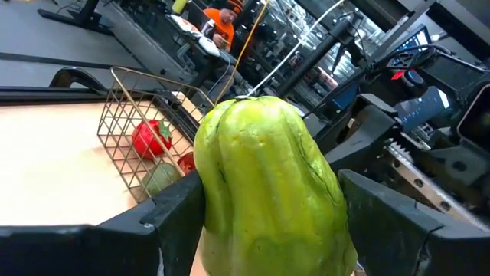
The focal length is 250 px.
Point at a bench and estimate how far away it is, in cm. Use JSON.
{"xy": [53, 160], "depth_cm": 32.9}
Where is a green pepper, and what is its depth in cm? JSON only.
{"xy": [268, 176], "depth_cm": 8.5}
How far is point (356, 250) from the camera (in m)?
0.083
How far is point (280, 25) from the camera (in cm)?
326.3
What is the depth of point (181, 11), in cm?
209.6
